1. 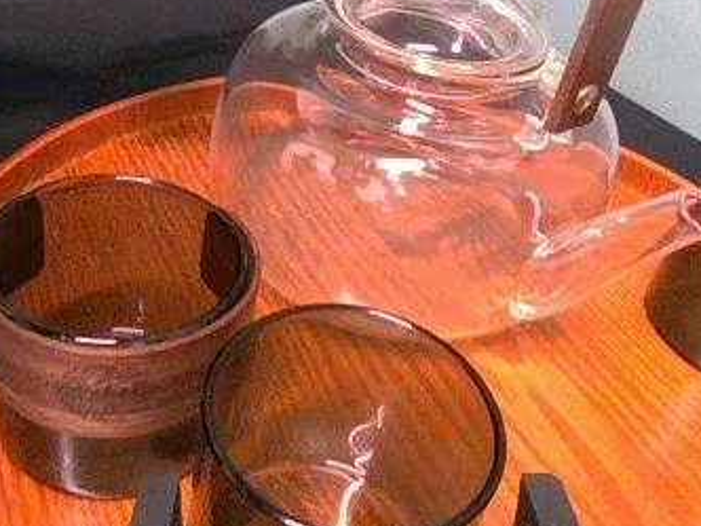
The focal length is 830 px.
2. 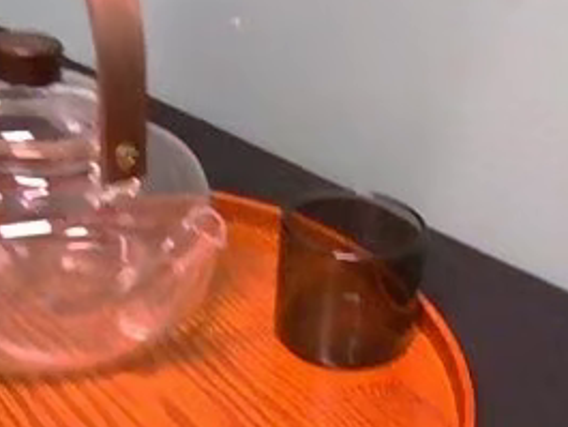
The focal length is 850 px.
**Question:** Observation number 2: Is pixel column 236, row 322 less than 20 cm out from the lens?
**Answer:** No

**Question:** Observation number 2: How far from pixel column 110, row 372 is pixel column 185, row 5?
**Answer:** Around 36.9 cm

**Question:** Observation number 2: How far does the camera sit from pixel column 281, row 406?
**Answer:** Around 36.1 cm

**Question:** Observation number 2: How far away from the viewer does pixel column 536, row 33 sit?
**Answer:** Around 46.6 cm

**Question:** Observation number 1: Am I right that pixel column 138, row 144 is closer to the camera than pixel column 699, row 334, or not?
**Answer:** No

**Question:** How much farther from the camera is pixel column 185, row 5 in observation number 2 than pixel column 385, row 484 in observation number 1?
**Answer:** 44.5 cm

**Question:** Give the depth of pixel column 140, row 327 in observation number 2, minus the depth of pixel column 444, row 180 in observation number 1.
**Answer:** 10.1 cm

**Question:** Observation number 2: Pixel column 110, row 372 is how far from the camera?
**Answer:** Around 37.5 cm

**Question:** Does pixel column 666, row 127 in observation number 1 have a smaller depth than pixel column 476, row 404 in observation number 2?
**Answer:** No

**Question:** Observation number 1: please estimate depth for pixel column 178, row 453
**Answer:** Around 21.3 cm

